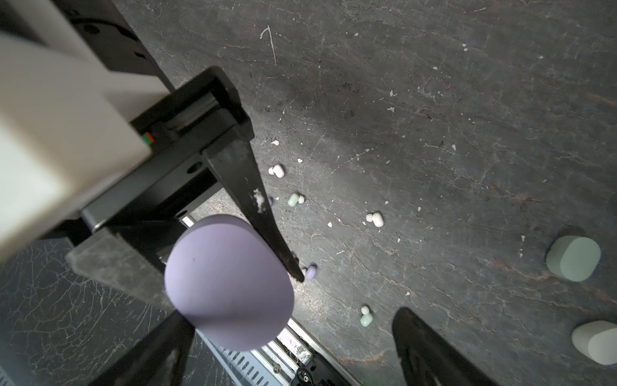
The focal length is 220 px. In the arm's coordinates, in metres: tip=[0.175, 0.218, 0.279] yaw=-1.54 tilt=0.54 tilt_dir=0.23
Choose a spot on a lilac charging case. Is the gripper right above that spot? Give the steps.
Lilac charging case: at (230, 287)
Where the gripper would land: (293, 315)
Error right in the image ~ -0.024 m
Error up in the image ~ 0.016 m
Image right, in the arm's axes = (cos(yaw), sin(yaw)) = (cos(-1.54), sin(-1.54)) = (0.031, -1.000)
Image up, in the arm's axes = (-sin(yaw), cos(yaw)) = (1.000, 0.031)
Move = error right * image right + error up * image up = -0.024 * (0.031, -1.000) + 0.016 * (1.000, 0.031) = (0.015, 0.024) m
New position = tip + move = (0.175, 0.218) + (0.015, 0.024) = (0.190, 0.242) m
Distance to move = sqrt(0.015**2 + 0.024**2) = 0.028 m
Lined up (within 0.02 m)? 0.028 >= 0.02, so no
